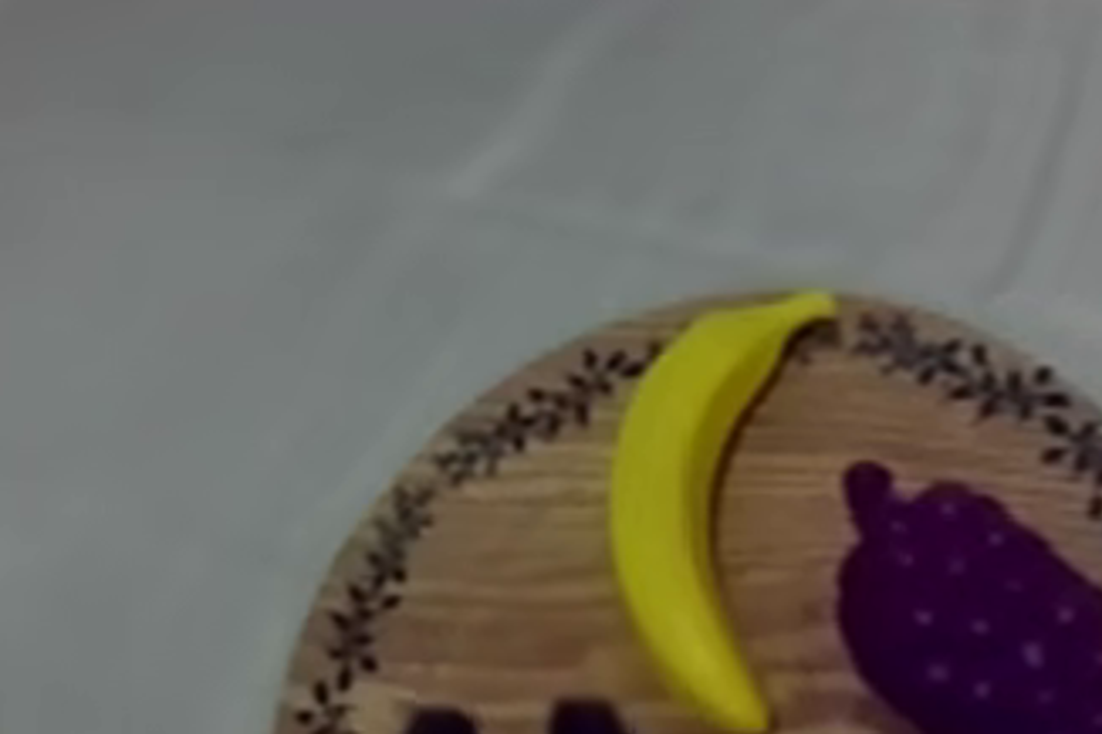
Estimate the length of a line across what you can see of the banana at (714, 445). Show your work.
Actual span ≈ 12.7 cm
Opposite edges: (674, 692), (737, 308)
Apparent span = √((737 − 674)² + (692 − 308)²) = 389 px
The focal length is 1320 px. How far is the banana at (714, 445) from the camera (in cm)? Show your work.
Depth = focal length × actual span ÷ apparent span = 1320 × 12.7 ÷ 389 = 43.1 cm
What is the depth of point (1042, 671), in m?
0.33
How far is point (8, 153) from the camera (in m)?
0.67
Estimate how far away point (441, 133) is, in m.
0.55
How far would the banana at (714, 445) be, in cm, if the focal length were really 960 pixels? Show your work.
Depth = focal length × actual span ÷ apparent span = 960 × 12.7 ÷ 389 = 31.3 cm
